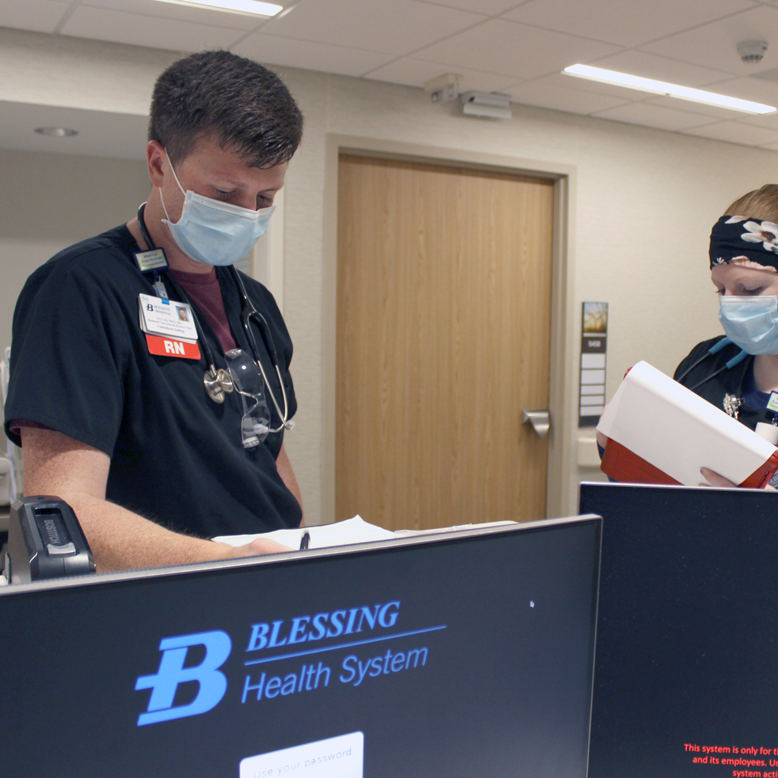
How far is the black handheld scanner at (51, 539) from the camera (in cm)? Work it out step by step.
Edge pixels: (7, 554), (92, 554)
Real size: about 7.3 cm
Size in pixels = 92 - 7 = 85 px
Focal length: about 760 px
Depth = focal length * real size / size in pixels = 760 * 7.3 / 85 = 65.3 cm
